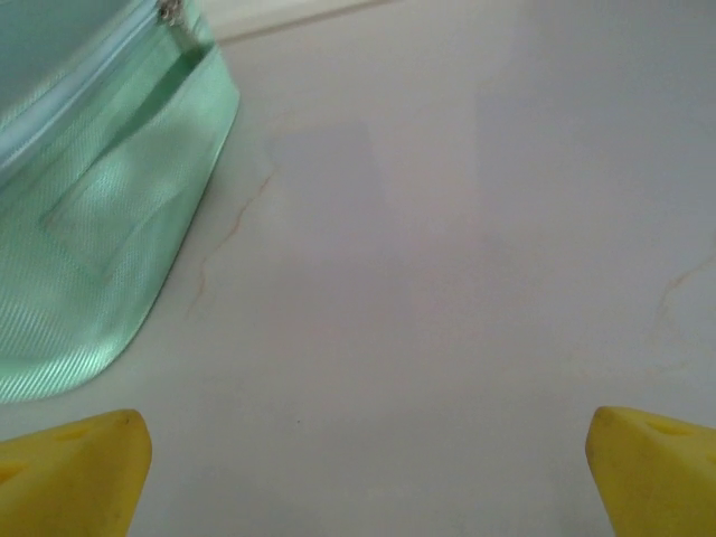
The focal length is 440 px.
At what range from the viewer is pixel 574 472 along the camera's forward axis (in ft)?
0.384

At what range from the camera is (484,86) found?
25.0cm

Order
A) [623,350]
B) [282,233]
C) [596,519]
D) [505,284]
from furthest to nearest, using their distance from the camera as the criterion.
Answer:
[282,233] → [505,284] → [623,350] → [596,519]

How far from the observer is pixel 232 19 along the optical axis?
0.426 metres

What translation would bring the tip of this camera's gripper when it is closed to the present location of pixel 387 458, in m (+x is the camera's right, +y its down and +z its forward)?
(0.007, 0.022, 0.038)

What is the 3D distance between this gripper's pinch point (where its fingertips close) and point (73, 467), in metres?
0.053

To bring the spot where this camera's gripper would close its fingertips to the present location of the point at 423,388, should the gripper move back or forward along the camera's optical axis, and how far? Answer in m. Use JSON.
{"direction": "forward", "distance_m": 0.049}

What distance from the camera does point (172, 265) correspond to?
8.39 inches

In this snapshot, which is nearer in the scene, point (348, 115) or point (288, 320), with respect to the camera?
point (288, 320)

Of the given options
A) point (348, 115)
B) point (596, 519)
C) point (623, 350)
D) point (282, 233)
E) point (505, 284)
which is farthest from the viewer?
point (348, 115)

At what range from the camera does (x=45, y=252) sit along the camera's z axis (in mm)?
149

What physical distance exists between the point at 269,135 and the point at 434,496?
0.223 metres

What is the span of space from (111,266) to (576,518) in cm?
17.8

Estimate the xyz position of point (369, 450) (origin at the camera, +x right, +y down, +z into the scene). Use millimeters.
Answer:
(3, 56, 134)

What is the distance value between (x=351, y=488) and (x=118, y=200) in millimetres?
139

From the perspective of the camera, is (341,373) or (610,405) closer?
(610,405)

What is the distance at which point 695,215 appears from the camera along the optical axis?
0.526 feet

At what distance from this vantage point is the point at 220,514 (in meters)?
0.132

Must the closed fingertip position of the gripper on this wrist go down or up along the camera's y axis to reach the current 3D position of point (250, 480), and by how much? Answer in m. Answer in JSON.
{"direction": "down", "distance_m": 0.032}

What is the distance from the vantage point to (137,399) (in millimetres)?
167

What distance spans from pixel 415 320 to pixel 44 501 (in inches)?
4.63

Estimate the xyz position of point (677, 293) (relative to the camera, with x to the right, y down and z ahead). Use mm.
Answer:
(104, 8, 142)

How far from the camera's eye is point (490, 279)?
0.164 m

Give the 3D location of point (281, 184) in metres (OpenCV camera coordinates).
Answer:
(-0.041, -0.045, 0.235)

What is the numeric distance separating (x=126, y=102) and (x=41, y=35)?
0.072 metres

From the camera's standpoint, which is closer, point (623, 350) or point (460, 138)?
point (623, 350)

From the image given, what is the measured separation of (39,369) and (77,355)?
0.55 inches
